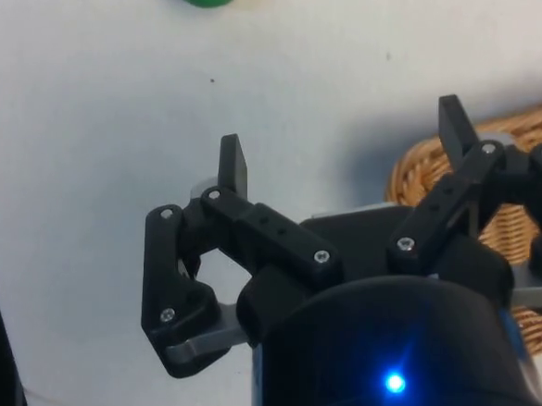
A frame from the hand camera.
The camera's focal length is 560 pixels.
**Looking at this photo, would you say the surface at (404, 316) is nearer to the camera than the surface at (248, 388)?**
yep

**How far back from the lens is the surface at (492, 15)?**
approx. 343 mm

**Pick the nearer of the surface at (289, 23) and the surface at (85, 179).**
the surface at (289, 23)

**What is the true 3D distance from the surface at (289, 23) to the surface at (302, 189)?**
approx. 119 mm

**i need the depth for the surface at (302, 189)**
approx. 411 mm

